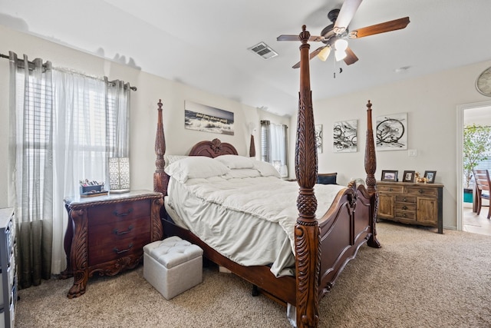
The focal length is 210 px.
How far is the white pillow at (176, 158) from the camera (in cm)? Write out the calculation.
Edge pixels: (165, 165), (186, 155)
Actual span ≈ 33.4 cm
Span in the image = √((186 − 165)² + (165 − 155)²) = 23 px
Distance = focal length × actual span ÷ span in the image = 210 × 33.4 ÷ 23 = 305.0 cm
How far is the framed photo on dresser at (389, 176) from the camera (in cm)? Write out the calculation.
Edge pixels: (381, 175), (398, 175)
Actual span ≈ 32.0 cm
Span in the image = 398 − 381 = 17 px
Distance = focal length × actual span ÷ span in the image = 210 × 32.0 ÷ 17 = 395.3 cm
